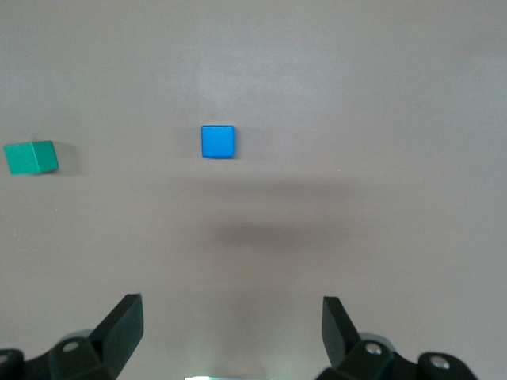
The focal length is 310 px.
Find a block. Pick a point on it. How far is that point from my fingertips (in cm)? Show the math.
Where the fingertips would meet: at (235, 302), depth: about 16.4 cm
Block: at (34, 157), depth: about 48.9 cm
Forward = object depth - fingertip depth = 48.9 - 16.4 = 32.5 cm
Right of the fingertips: about -34.5 cm
Down from the fingertips: about -11.4 cm
Total distance = sqrt(forward^2 + right^2 + down^2) = sqrt(32.5^2 + (-34.5)^2 + (-11.4)^2) = 48.7 cm
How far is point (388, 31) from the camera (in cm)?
48.7
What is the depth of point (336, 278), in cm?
58.0
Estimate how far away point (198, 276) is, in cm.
58.2
